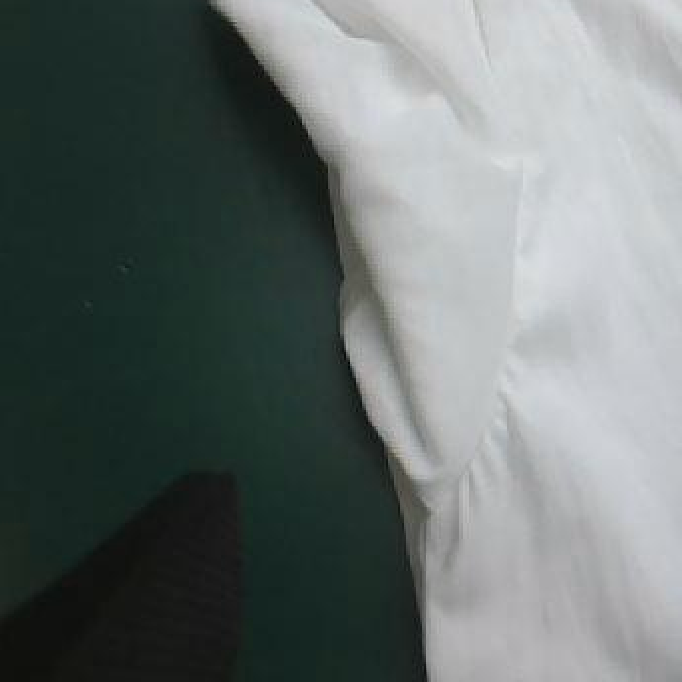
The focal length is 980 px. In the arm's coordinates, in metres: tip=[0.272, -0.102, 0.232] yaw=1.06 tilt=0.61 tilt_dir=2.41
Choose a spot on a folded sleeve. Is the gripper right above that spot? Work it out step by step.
Folded sleeve: at (428, 253)
Spot straight below the gripper: (392, 527)
Error right in the image ≈ 0.011 m
Error up in the image ≈ 0.076 m
Image right, in the arm's axes = (cos(yaw), sin(yaw)) = (cos(1.06), sin(1.06)) = (0.489, 0.872)
Image up, in the arm's axes = (-sin(yaw), cos(yaw)) = (-0.872, 0.489)
Move = error right · image right + error up · image up = 0.011 · (0.489, 0.872) + 0.076 · (-0.872, 0.489) = (-0.061, 0.047) m
New position = tip + move = (0.272, -0.102) + (-0.061, 0.047) = (0.211, -0.055) m
Length of the move = √((-0.061)² + 0.047²) = 0.077 m
Lined up (within 0.02 m)? 0.077 ≥ 0.02, so no
